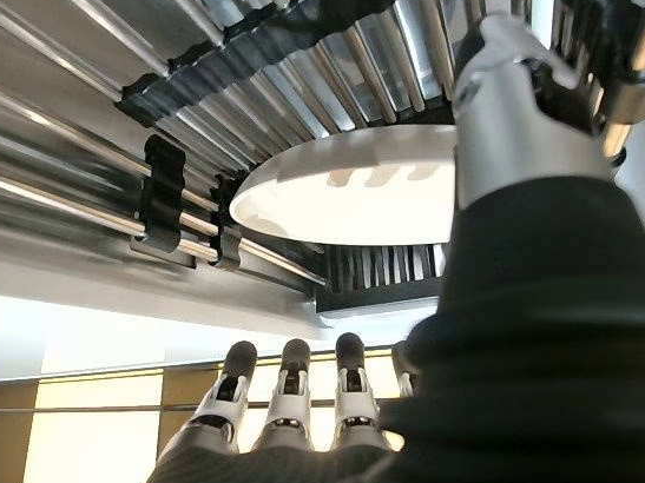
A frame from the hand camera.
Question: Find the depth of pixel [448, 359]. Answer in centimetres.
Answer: 5.7 cm.

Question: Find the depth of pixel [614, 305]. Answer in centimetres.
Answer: 4.6 cm.

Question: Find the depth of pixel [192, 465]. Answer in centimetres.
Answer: 7.0 cm.

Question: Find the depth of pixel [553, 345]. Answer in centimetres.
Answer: 4.8 cm.

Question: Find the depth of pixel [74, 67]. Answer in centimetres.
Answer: 15.3 cm.

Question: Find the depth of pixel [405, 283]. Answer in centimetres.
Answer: 29.2 cm.

